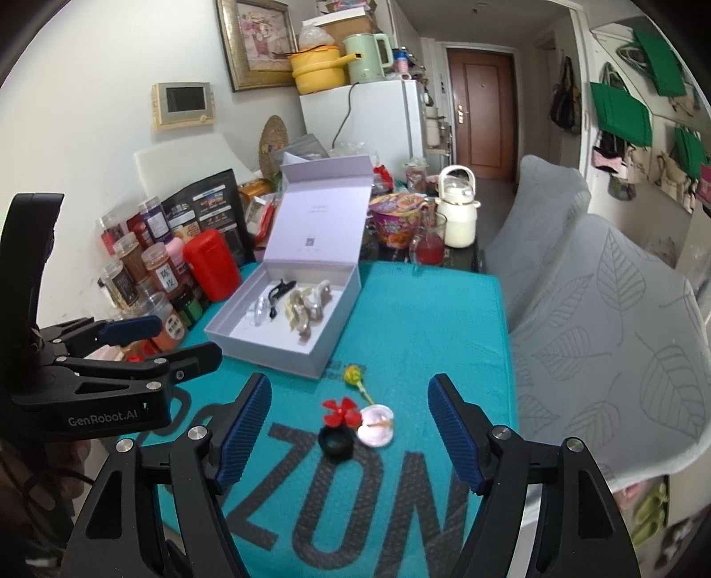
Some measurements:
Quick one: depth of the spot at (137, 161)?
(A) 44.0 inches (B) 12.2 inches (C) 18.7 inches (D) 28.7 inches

C

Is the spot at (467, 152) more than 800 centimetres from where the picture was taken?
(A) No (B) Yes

A

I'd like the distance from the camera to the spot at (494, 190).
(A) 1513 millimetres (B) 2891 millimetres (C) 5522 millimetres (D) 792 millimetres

B

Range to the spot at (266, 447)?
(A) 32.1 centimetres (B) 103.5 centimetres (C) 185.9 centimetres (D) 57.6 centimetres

A

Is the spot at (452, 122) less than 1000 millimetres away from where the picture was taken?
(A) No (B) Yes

A

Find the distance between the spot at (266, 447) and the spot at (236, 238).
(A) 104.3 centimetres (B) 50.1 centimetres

B

